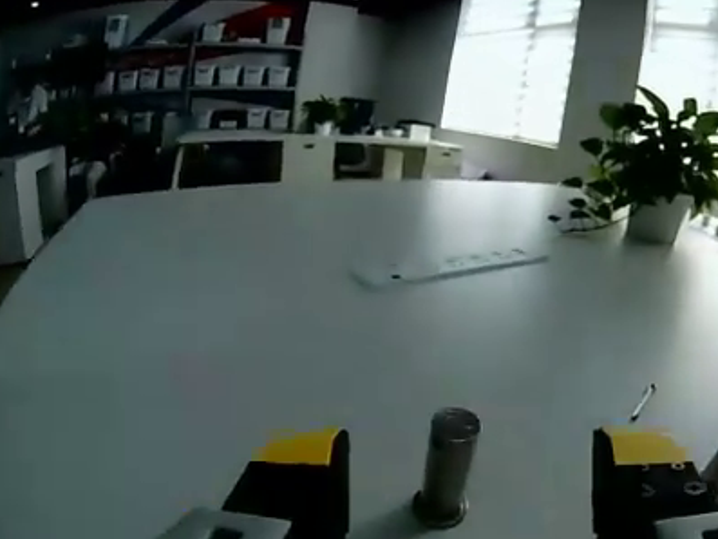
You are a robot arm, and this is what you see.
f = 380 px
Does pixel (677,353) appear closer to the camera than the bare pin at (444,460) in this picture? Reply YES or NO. NO
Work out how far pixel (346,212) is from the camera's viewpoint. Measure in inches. 26.6
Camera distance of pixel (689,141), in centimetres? 56.6
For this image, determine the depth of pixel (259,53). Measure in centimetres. 469.5
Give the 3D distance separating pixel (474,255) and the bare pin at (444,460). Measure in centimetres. 39.9
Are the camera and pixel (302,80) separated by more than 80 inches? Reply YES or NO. YES
